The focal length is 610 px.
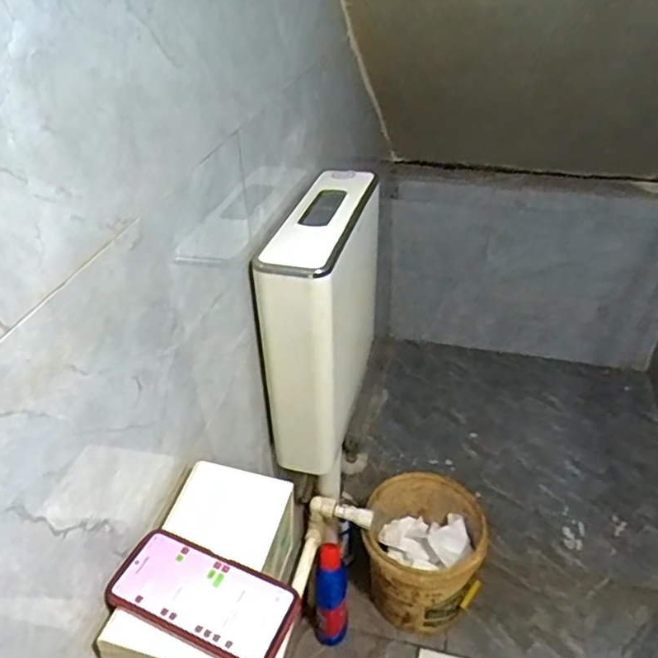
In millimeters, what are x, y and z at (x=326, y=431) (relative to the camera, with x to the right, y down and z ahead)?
(-3, 157, 937)

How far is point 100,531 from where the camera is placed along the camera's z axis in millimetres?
535

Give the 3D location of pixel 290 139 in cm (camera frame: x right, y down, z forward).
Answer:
(-6.0, -29.6, 94.1)

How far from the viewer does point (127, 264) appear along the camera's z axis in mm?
523

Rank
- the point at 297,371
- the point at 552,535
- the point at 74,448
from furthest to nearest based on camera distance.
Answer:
the point at 552,535
the point at 297,371
the point at 74,448

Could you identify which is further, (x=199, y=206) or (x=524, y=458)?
(x=524, y=458)

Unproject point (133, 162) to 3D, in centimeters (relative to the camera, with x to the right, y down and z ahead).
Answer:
(-16.9, -14.4, 51.8)

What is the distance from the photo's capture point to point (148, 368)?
0.576 metres

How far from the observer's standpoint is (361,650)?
4.377ft

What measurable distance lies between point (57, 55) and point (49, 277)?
15.2 cm

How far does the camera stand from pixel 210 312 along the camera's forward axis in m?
0.695

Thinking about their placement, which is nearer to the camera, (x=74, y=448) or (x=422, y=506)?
(x=74, y=448)

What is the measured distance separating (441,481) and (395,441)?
0.438m

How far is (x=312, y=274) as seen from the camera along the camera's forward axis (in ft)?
2.539

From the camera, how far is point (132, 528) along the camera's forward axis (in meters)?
0.587

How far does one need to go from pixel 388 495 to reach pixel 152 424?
952mm

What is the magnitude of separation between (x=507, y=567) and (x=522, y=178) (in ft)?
3.694

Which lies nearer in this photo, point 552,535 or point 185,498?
point 185,498

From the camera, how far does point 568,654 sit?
1.344 metres

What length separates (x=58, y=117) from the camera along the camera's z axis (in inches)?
16.54

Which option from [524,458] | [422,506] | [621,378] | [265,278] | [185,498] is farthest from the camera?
[621,378]

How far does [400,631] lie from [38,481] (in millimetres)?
1145

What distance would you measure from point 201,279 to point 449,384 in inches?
61.98
